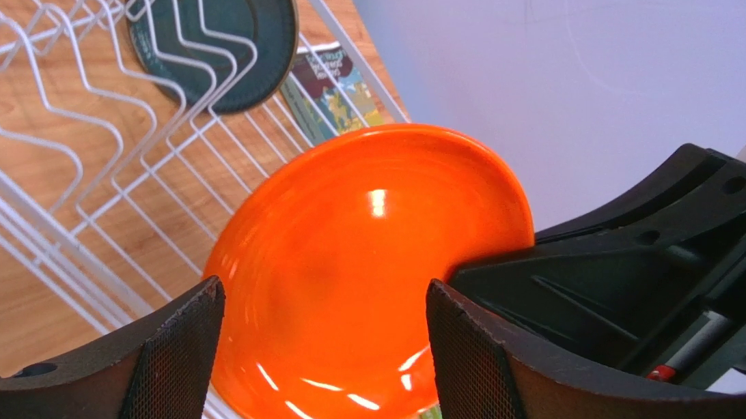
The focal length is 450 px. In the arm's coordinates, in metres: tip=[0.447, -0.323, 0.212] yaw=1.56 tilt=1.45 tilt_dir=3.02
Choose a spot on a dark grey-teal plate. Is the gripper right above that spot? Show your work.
Dark grey-teal plate: pixel (271, 27)
Spot straight below the gripper: (247, 322)
Error right in the image ≈ 0.017 m
Error up in the image ≈ 0.247 m
Image right, in the arm's axes = (cos(yaw), sin(yaw)) = (cos(1.56), sin(1.56)) = (0.011, 1.000)
Image up, in the arm's axes = (-sin(yaw), cos(yaw)) = (-1.000, 0.011)
Move = error right * image right + error up * image up = 0.017 * (0.011, 1.000) + 0.247 * (-1.000, 0.011) = (-0.247, 0.020) m
Target = tip + move = (0.447, -0.323) + (-0.247, 0.020) = (0.200, -0.303) m
Distance to move = sqrt((-0.247)^2 + 0.020^2) = 0.248 m
Lined up (within 0.02 m)? 0.248 >= 0.02, so no
